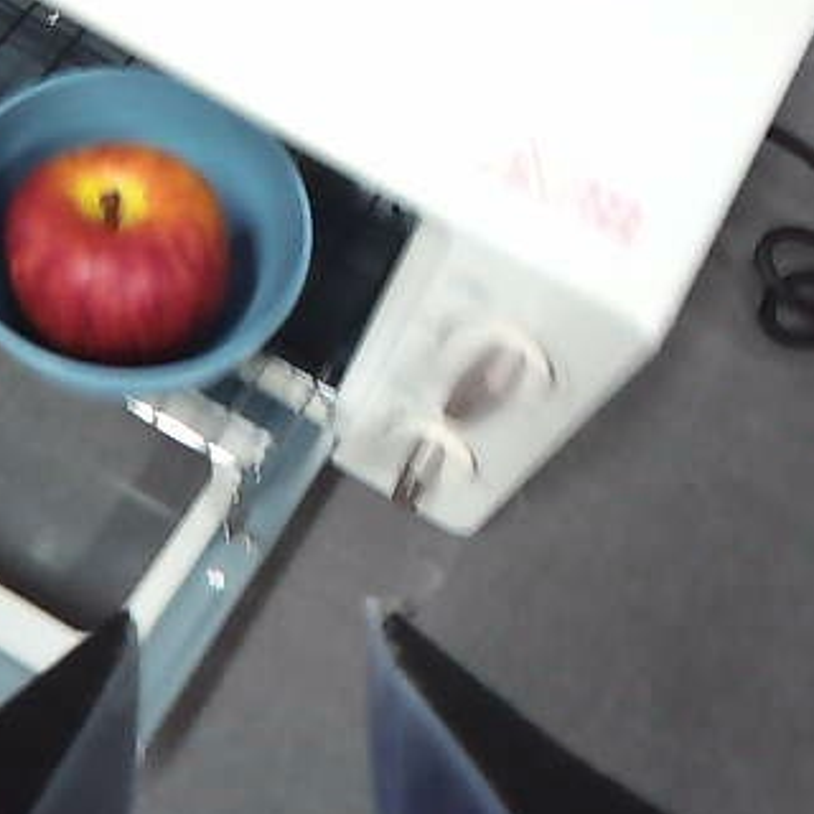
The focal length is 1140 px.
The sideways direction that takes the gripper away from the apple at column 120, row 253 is right.
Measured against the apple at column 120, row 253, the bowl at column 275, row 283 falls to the right in the image.
